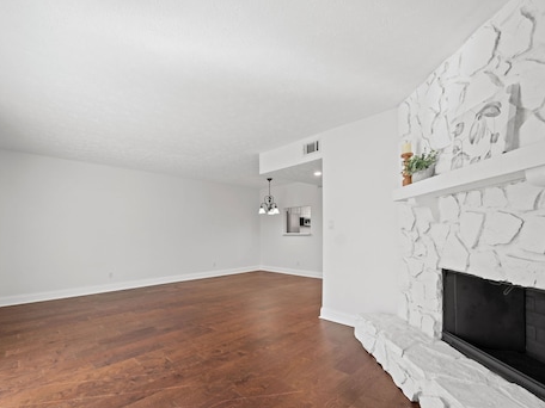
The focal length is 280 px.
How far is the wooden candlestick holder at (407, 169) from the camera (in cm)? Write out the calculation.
Edge pixels: (406, 152), (406, 185)
Real size: about 32.0 cm
Size in pixels = 185 - 152 = 33 px
Distance = focal length * real size / size in pixels = 280 * 32.0 / 33 = 271.5 cm
